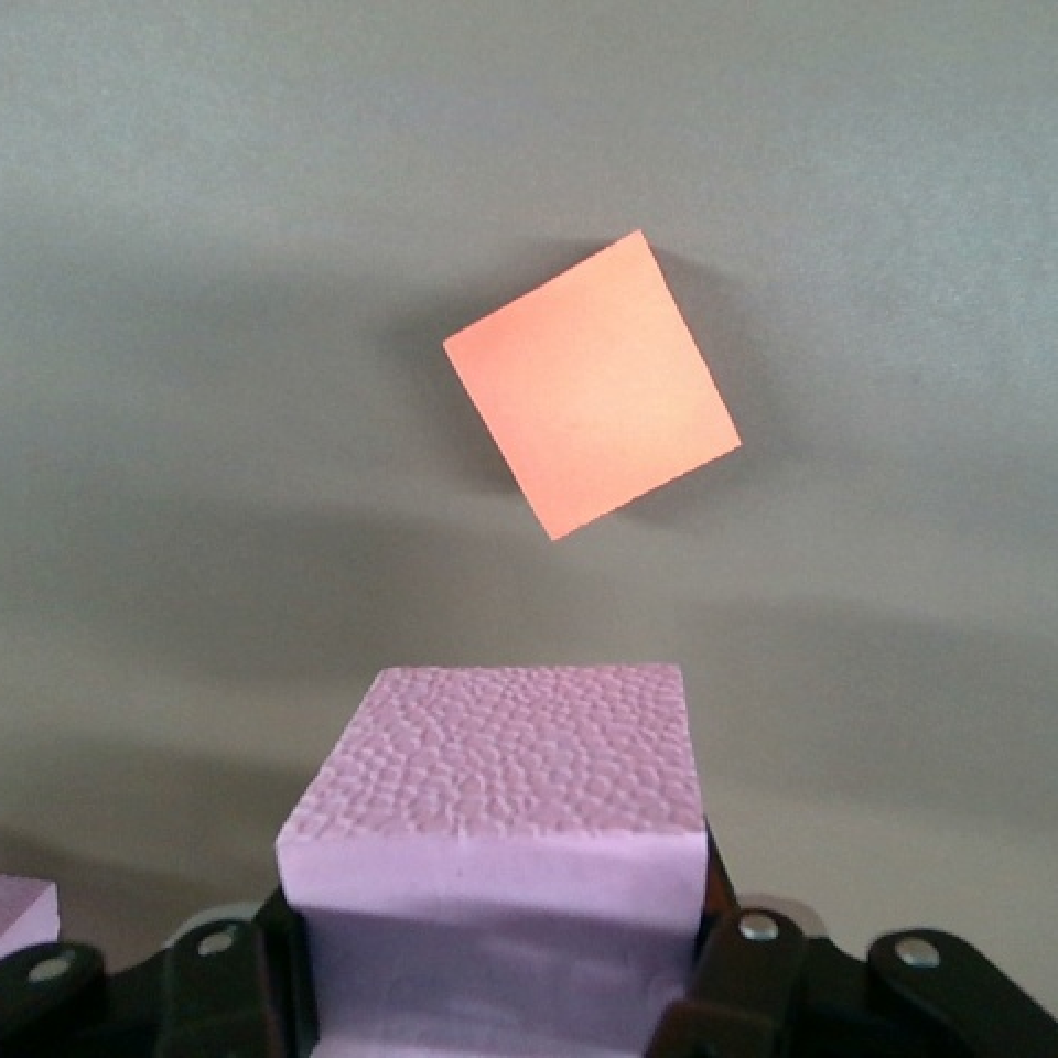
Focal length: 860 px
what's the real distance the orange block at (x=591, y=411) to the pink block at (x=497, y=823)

12.9 cm

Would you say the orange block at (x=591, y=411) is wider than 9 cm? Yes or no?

No

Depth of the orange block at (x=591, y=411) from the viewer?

22.7 cm

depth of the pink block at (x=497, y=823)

12.3 cm

